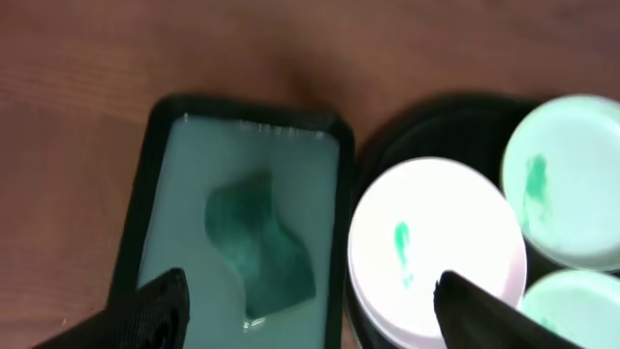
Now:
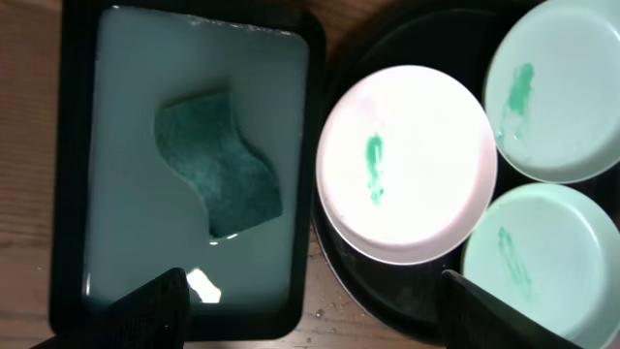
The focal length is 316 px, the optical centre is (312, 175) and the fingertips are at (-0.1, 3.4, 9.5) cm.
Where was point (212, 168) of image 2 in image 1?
[252, 250]
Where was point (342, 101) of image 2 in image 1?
[370, 190]
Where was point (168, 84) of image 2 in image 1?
[219, 174]
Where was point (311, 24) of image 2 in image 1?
[342, 126]
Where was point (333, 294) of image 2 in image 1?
out of view
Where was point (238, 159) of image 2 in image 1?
[276, 242]
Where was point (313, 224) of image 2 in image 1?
[346, 310]
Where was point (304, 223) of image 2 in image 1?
[337, 307]
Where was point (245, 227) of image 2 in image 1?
[280, 308]
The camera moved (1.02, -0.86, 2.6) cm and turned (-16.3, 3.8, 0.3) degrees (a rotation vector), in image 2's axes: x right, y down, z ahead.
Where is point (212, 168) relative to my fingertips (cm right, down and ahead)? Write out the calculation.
Same point in image 1: (252, 250)
Lens distortion: small
With the camera's turn undone = (252, 250) rotated by (16.3, -3.8, -0.3) degrees = (232, 159)
Parallax in x = 232 − 212 = 20 px
Pixels from centre = 232 − 312 = -80 px
Depth = (focal length × move right − pixels from centre × move ahead) ÷ parallax = (316 × 1.02 − (-80) × 2.6) ÷ 20 = (322.32 − (-208)) ÷ 20 = 530.32 ÷ 20 = 26.5 cm
Right of the camera = (x − centre x) × depth ÷ focal length = (212 − 312) × 26.5 ÷ 316 = -8.4 cm
Down from the camera = (y − centre y) × depth ÷ focal length = (168 − 175) × 26.5 ÷ 316 = -0.6 cm
From the fingertips = (right, down, depth) − fingertips = (-8.4, -0.6, 26.5) − (-0.1, 3.4, 9.5) = (-8.3, -4.0, 17.0) cm
Is that point where the fingertips would close? no
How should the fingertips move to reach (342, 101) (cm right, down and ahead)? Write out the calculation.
Same point in image 1: (370, 190)
Lens distortion: small
With the camera's turn undone = (370, 190) rotated by (16.3, -3.8, -0.3) degrees = (350, 99)
Parallax in x = 350 − 342 = 8 px, too small to triangulate
Depth ≈ 28.1 cm
Right of the camera = (x − centre x) × depth ÷ focal length = (342 − 312) × 28.1 ÷ 316 = 2.7 cm
Down from the camera = (y − centre y) × depth ÷ focal length = (101 − 175) × 28.1 ÷ 316 = -6.6 cm
From the fingertips = (right, down, depth) − fingertips = (2.7, -6.6, 28.1) − (-0.1, 3.4, 9.5) = (2.8, -10.0, 18.6) cm
Is that point where the fingertips would close? no
